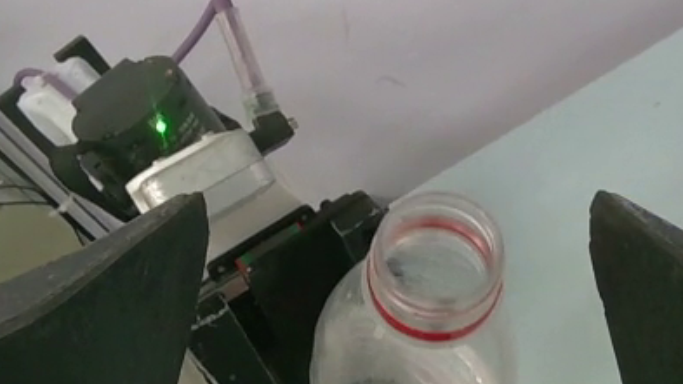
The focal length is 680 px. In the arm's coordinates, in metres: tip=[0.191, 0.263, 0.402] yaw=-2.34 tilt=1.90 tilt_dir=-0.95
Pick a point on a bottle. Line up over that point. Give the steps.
Bottle: pixel (412, 369)
Spot straight below the gripper: (427, 252)
Offset right in the picture ≈ -0.023 m
Offset up in the picture ≈ 0.003 m
Picture right, in the arm's axes = (cos(yaw), sin(yaw)) = (cos(-2.34), sin(-2.34)) = (-0.696, -0.718)
Picture up, in the arm's axes = (-sin(yaw), cos(yaw)) = (0.718, -0.696)
Move = offset right × picture right + offset up × picture up = -0.023 × (-0.696, -0.718) + 0.003 × (0.718, -0.696) = (0.018, 0.014) m
Goal = tip + move = (0.191, 0.263) + (0.018, 0.014) = (0.209, 0.277) m
Length of the move = √(0.018² + 0.014²) = 0.023 m
Already lined up (within 0.02 m)? 0.023 ≥ 0.02, so no
